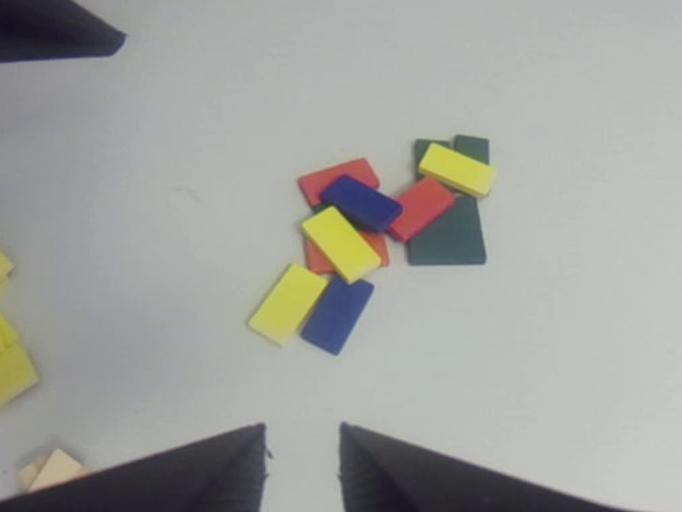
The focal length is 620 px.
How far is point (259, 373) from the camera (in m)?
0.296
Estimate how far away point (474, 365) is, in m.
0.296
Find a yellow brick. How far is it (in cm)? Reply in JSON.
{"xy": [295, 292], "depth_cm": 31.1}
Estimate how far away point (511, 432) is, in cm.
27.9
